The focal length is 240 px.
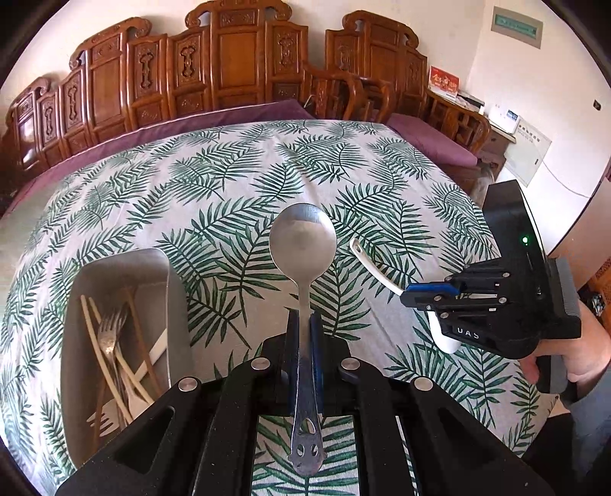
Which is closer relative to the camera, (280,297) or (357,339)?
(357,339)

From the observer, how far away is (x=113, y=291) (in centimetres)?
19.4

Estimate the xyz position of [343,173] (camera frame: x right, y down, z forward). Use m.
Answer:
(0.066, -0.149, 0.383)

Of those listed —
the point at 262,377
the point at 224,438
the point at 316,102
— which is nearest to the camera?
the point at 224,438

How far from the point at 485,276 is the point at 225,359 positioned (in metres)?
0.25

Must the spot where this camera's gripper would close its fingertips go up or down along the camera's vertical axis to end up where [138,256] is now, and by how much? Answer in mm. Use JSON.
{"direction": "up", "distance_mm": 37}

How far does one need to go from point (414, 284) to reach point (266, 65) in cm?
119.2

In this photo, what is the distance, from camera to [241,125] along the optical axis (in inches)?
19.36

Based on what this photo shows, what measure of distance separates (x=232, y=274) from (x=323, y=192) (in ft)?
0.61

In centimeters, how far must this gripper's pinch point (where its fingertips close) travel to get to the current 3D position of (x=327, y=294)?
10.7

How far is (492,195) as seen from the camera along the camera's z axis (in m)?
0.10

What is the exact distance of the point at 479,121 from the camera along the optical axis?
2.663 ft

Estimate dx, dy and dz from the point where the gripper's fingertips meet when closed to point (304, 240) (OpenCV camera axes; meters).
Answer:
(0.000, -0.046, 0.014)

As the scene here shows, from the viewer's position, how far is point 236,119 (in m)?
0.81

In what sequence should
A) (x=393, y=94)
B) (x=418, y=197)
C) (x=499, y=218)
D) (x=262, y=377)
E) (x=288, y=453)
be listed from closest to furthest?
(x=262, y=377) < (x=499, y=218) < (x=288, y=453) < (x=418, y=197) < (x=393, y=94)

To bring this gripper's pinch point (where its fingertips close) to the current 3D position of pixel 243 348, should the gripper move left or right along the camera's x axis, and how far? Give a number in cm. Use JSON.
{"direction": "left", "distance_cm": 5.4}

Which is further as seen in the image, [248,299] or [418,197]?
[418,197]

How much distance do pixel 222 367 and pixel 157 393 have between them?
6.7cm

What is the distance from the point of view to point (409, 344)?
20.6 cm

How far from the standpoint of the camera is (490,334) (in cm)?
11.4

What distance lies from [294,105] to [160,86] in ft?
2.26

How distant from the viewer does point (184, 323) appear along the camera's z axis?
0.614 feet

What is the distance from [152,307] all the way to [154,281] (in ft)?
0.09

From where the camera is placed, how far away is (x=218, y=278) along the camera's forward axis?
23.4 cm

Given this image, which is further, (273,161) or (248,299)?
(273,161)

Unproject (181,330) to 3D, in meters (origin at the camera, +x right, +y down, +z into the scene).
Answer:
(-0.104, 0.059, 0.171)

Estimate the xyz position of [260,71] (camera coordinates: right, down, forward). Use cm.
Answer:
(-21.7, -91.6, 85.8)
